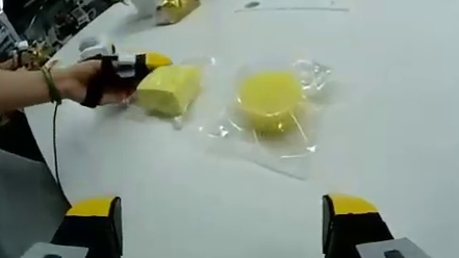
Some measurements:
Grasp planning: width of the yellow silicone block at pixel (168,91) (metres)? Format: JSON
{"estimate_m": 0.104}
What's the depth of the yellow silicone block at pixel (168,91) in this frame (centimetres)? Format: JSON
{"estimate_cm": 31.5}
